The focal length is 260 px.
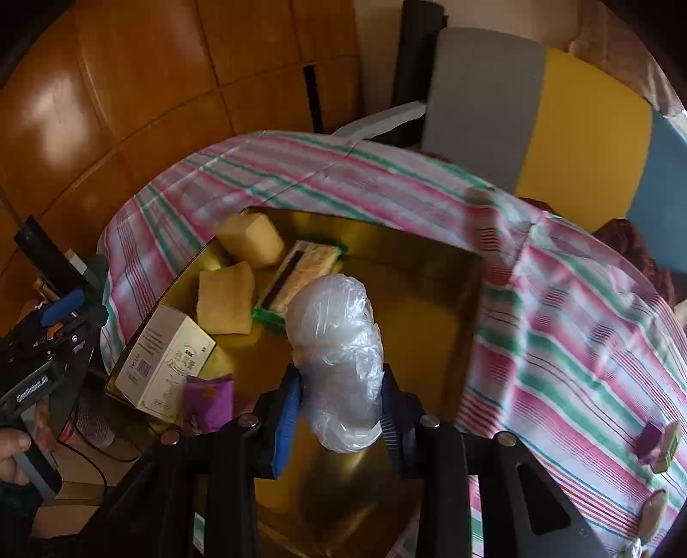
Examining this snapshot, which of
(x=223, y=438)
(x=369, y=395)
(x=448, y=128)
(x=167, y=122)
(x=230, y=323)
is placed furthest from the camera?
(x=448, y=128)

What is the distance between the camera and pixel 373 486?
0.157m

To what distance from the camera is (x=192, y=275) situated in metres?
0.248

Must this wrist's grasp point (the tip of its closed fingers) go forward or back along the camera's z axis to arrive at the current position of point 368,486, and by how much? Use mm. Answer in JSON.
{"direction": "forward", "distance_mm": 29}

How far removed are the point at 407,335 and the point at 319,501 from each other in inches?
6.23

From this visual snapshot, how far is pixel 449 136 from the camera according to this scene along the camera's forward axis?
2.314 feet

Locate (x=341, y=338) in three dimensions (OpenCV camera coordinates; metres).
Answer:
(0.002, 0.014, 0.097)

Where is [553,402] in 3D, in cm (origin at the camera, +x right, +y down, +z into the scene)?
(19.3, 9.3, 16.3)

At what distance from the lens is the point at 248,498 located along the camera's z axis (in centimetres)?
4.6

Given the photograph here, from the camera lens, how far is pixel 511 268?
0.227m

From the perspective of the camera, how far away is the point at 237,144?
0.576 meters

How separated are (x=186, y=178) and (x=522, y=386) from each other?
27.88 inches

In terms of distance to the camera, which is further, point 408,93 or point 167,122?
point 408,93

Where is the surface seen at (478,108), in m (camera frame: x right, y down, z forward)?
(0.438, -0.597, 0.573)

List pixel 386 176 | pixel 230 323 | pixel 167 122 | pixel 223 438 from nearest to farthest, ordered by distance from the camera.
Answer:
pixel 223 438 < pixel 230 323 < pixel 386 176 < pixel 167 122

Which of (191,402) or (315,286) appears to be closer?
(315,286)

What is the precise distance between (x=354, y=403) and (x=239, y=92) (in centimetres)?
99.8

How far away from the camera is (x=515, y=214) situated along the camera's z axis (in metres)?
0.287

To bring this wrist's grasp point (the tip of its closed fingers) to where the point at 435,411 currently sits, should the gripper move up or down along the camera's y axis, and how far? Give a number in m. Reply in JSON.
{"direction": "down", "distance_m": 0.051}

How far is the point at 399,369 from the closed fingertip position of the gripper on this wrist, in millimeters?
95

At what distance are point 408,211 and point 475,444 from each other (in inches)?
11.95

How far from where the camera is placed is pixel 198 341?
21.1 centimetres

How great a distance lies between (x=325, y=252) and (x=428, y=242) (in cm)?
10.4

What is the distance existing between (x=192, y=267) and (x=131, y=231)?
335 mm

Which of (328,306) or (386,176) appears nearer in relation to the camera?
(328,306)

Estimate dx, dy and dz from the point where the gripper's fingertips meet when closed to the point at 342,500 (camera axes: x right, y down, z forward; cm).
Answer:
(0.2, 11.2, 2.4)

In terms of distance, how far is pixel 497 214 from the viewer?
27.6 cm
